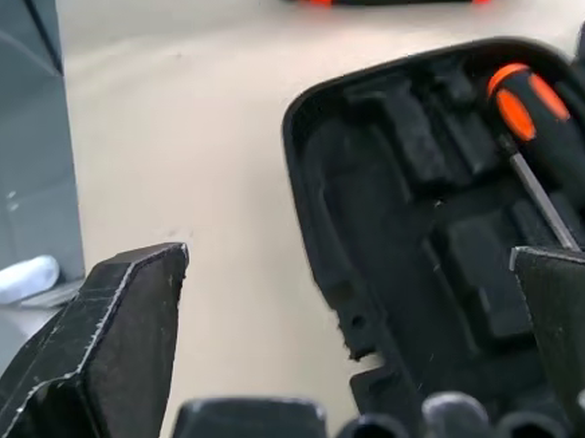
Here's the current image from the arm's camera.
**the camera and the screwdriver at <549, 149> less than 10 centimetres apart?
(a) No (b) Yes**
a

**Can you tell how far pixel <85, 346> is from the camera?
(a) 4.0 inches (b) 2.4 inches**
b

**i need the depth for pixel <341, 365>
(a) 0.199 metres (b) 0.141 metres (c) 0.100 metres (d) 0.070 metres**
a

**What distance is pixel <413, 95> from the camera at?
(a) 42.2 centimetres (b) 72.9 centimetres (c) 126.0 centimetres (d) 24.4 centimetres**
d

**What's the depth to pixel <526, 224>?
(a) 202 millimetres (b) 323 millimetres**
a

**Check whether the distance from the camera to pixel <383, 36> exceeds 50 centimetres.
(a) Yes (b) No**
b

